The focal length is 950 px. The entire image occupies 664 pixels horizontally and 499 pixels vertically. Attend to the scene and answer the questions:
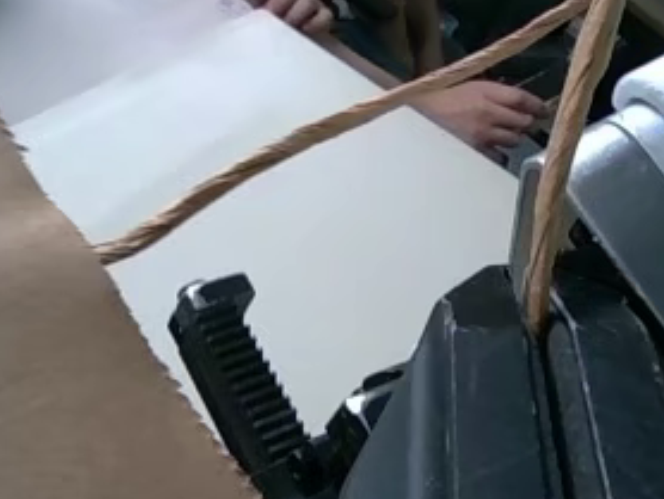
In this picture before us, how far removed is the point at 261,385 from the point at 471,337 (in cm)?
10.4

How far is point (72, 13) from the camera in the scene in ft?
1.744

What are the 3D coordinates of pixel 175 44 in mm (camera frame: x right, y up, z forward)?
(-89, 120, 564)

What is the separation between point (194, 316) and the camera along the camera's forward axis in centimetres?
18.0

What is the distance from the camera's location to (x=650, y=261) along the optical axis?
0.300 ft

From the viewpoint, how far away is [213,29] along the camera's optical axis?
615mm

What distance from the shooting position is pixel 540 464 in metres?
0.063

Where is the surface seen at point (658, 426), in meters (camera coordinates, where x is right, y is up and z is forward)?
(0.023, -0.013, 0.065)

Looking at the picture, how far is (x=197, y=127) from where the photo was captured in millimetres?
501

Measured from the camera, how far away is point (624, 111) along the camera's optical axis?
0.096 metres

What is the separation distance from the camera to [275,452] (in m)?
0.157

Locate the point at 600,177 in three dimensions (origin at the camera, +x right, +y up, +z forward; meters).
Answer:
(0.027, 0.007, 0.094)

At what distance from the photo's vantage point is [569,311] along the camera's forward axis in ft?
0.250

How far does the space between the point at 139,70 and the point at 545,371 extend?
47.3 centimetres
